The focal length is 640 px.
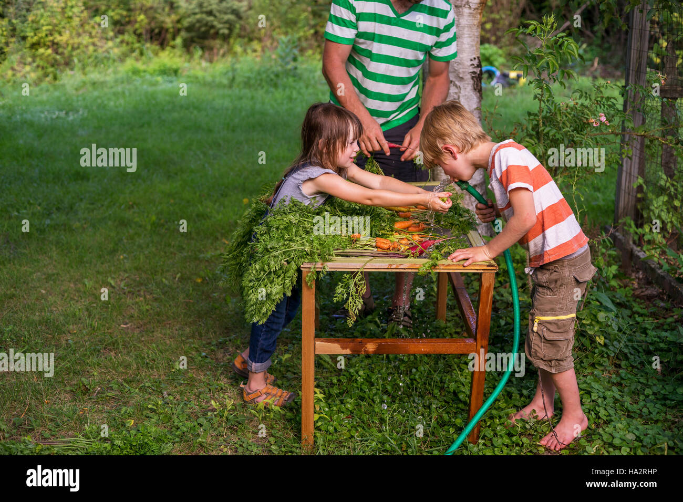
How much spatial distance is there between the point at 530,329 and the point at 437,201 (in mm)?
755

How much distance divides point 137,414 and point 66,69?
10035 mm

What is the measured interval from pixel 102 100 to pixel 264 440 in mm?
8204

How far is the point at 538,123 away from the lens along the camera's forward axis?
3922mm

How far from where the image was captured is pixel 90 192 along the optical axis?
20.8 ft

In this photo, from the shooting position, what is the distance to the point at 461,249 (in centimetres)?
269

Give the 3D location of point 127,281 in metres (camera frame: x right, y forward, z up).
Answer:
(-1.57, 4.73, -0.22)

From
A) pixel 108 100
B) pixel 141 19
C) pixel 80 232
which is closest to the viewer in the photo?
pixel 80 232

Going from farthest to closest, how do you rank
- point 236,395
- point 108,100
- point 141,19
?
point 141,19, point 108,100, point 236,395

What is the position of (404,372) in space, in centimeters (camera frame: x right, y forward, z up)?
(35, 356, -67)

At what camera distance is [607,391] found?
3.36 meters

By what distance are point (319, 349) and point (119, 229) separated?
3384mm

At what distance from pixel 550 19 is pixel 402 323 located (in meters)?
1.91

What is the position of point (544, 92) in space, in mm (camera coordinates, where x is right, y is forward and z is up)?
(1237, 3926, 967)

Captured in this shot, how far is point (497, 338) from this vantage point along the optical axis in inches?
153

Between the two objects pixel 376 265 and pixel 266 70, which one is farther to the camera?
pixel 266 70

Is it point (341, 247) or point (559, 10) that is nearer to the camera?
point (341, 247)

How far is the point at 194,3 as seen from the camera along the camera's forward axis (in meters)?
14.3

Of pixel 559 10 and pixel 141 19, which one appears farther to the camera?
pixel 141 19

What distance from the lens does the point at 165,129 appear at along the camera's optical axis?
333 inches

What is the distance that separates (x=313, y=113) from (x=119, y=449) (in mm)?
1749

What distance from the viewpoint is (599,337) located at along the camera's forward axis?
3.69 meters

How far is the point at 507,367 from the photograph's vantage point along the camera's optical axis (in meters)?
3.03
